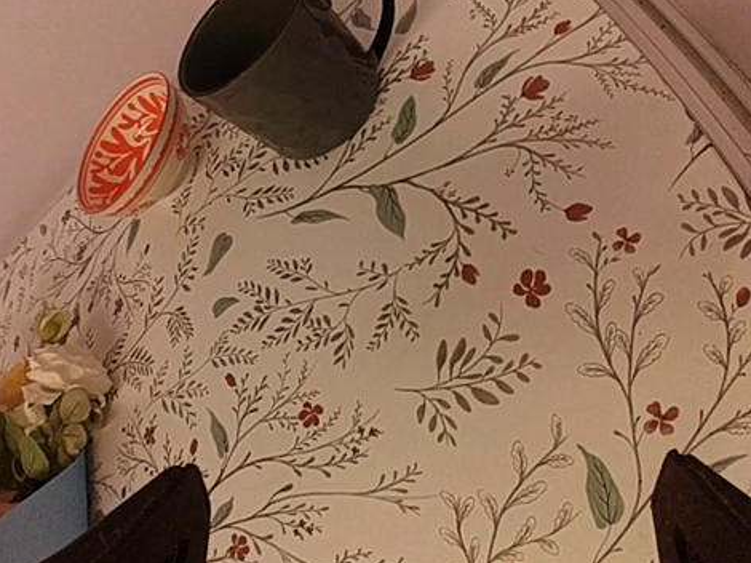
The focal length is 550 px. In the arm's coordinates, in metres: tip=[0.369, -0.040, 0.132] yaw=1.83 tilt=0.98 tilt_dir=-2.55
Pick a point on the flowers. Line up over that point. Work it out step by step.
Flowers: at (5, 408)
Where the gripper would land: (571, 478)
Offset right in the picture ≈ -0.381 m
Offset up in the picture ≈ 0.025 m
Picture right, in the arm's axes = (cos(yaw), sin(yaw)) = (cos(1.83), sin(1.83)) = (-0.256, 0.967)
Picture up, in the arm's axes = (-sin(yaw), cos(yaw)) = (-0.967, -0.256)
Move = offset right · picture right + offset up · picture up = -0.381 · (-0.256, 0.967) + 0.025 · (-0.967, -0.256) = (0.073, -0.375) m
New position = tip + move = (0.369, -0.040) + (0.073, -0.375) = (0.442, -0.415) m
Distance to move = √(0.073² + (-0.375)²) = 0.382 m
Lined up before the move (within 0.02 m)? 0.382 ≥ 0.02, so no
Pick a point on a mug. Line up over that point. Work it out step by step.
Mug: at (283, 61)
Where the gripper would land: (571, 478)
Offset right in the picture ≈ -0.097 m
Offset up in the picture ≈ 0.190 m
Picture right, in the arm's axes = (cos(yaw), sin(yaw)) = (cos(1.83), sin(1.83)) = (-0.256, 0.967)
Picture up, in the arm's axes = (-sin(yaw), cos(yaw)) = (-0.967, -0.256)
Move = offset right · picture right + offset up · picture up = -0.097 · (-0.256, 0.967) + 0.190 · (-0.967, -0.256) = (-0.159, -0.142) m
New position = tip + move = (0.369, -0.040) + (-0.159, -0.142) = (0.210, -0.182) m
Distance to move = √((-0.159)² + (-0.142)²) = 0.213 m
Lined up before the move (within 0.02 m)? 0.213 ≥ 0.02, so no
